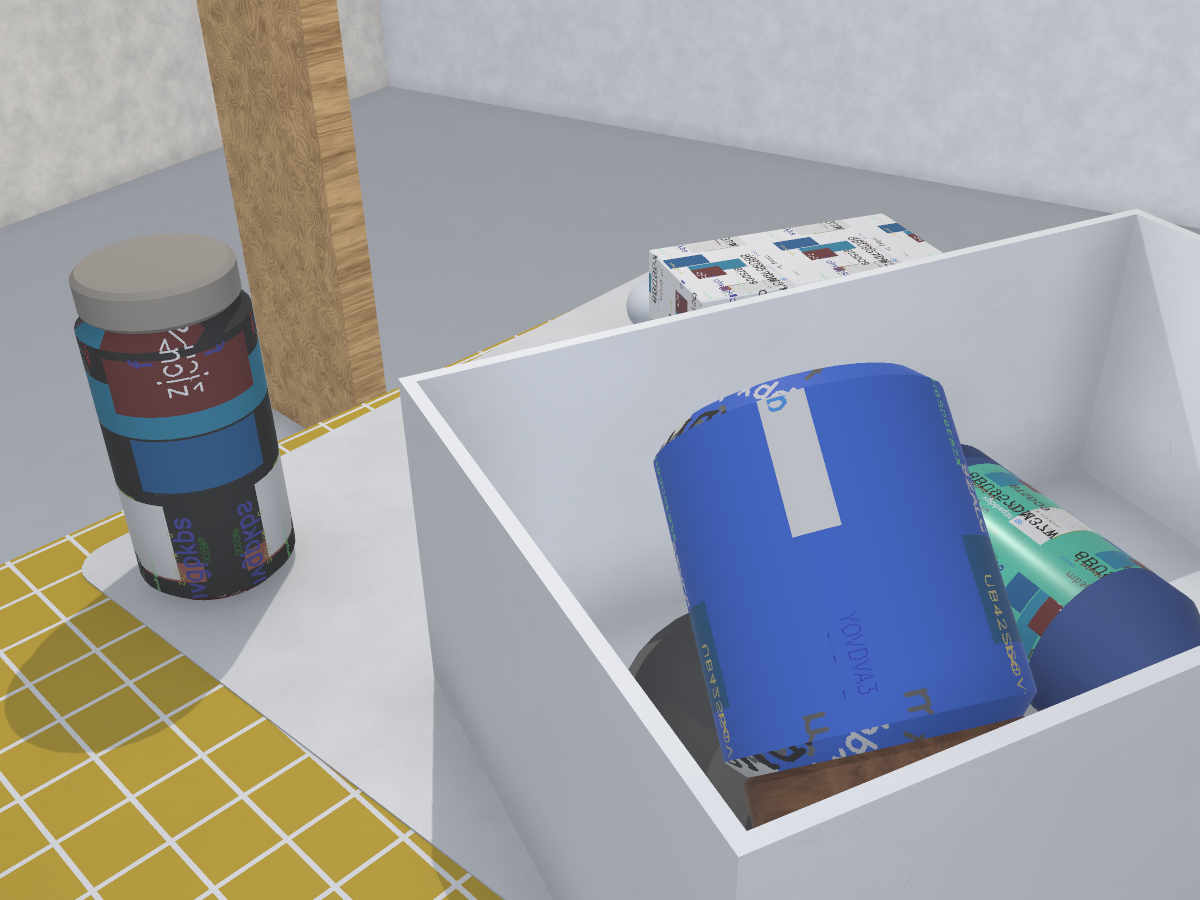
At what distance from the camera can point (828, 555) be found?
0.30 metres

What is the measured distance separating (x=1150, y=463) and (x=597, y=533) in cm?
23.6

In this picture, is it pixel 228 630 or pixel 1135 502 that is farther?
pixel 1135 502

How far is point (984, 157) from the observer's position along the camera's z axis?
3.19 metres

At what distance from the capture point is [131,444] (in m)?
0.43

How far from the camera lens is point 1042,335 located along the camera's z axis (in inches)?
19.03

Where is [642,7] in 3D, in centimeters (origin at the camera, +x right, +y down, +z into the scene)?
(12.2, -127.4, 352.8)

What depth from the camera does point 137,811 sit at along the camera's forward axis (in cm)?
38.6

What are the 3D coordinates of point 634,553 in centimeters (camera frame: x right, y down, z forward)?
(1.2, 3.7, 44.3)

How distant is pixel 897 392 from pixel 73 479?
205.6cm

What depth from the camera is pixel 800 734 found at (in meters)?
0.30

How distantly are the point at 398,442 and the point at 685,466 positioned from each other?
26.9 centimetres

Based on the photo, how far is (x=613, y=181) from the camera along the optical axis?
3343mm

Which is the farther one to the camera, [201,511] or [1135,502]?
[1135,502]

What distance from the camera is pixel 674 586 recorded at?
46.1 centimetres

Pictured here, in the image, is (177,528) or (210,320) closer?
(210,320)

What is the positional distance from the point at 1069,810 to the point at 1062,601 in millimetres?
126
